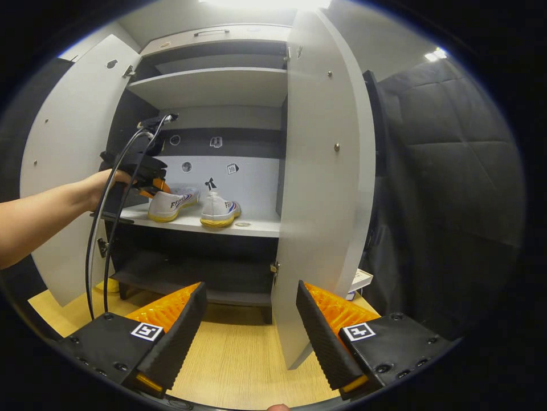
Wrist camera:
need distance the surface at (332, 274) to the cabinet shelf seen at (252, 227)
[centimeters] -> about 27.0 centimeters
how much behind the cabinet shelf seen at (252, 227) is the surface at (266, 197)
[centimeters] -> about 26.1 centimeters
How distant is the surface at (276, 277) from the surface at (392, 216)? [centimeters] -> about 78.2 centimeters
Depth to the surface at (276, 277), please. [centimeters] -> about 35.6 centimeters
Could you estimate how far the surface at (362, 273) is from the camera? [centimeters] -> about 56.9 centimeters
